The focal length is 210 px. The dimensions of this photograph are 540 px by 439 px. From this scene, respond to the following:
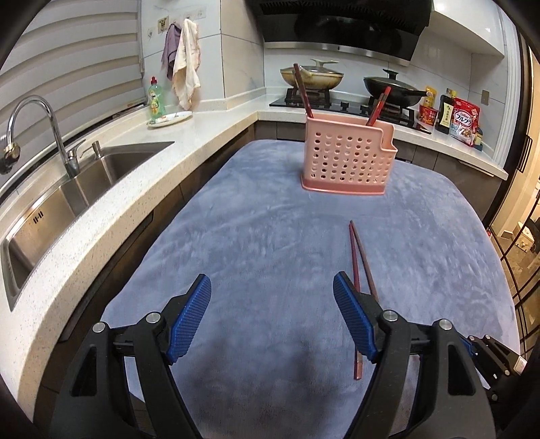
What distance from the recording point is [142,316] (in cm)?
20.1

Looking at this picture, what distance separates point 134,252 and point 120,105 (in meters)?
0.837

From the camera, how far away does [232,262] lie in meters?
0.274

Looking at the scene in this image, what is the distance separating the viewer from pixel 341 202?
0.377 m

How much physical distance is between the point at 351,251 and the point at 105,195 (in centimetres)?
45.2

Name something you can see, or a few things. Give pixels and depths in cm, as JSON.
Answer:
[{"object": "stainless steel sink", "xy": [101, 169], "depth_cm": 53.8}, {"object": "speckled white counter", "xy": [216, 135], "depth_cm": 51.3}, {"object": "black gas hob", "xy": [341, 103], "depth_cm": 77.6}]

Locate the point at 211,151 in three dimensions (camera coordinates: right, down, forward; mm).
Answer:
(-153, -175, 501)

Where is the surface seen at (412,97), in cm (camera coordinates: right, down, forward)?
(65.1, -55.5, 66.2)

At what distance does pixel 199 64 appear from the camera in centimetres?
66.2

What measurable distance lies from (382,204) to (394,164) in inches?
9.60

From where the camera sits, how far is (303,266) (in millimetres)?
270

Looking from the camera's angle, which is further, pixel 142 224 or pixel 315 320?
pixel 142 224

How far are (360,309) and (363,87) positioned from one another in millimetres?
1378

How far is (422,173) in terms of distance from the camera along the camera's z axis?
49.7cm

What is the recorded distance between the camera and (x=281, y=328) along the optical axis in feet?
0.678

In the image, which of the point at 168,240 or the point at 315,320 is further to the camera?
the point at 168,240

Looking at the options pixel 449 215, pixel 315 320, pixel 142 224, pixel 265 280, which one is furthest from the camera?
pixel 449 215

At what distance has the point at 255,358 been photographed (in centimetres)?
18.0
